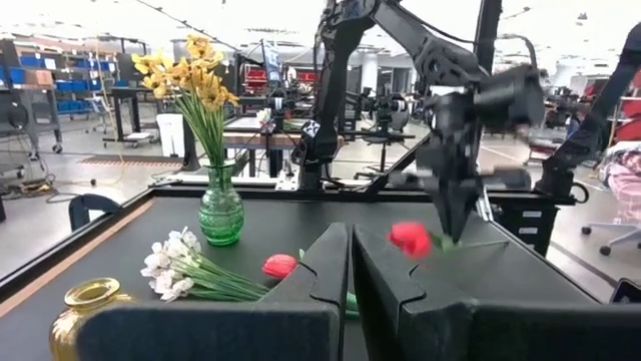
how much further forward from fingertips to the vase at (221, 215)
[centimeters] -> 36.6 cm
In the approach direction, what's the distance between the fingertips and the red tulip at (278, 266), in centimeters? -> 26.1 cm
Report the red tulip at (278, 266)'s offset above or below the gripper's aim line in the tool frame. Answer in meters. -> down 0.188 m
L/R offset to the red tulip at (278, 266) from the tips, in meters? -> left 0.067 m
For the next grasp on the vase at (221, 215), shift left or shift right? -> left
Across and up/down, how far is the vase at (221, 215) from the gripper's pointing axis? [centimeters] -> left 17.0 cm; down 16.5 cm
